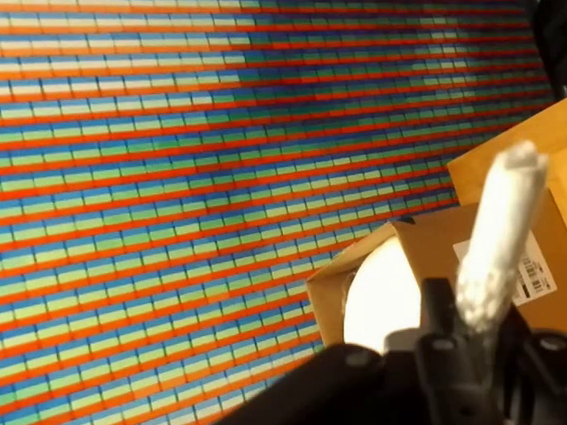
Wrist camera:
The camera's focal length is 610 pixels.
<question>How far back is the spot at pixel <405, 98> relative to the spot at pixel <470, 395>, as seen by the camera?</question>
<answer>129.9 centimetres.</answer>
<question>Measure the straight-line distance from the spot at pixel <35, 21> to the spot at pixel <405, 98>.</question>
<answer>76.5 centimetres.</answer>
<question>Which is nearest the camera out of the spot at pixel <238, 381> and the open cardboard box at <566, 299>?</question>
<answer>The open cardboard box at <566, 299>.</answer>
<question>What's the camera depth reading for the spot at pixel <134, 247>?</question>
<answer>107.5 centimetres.</answer>
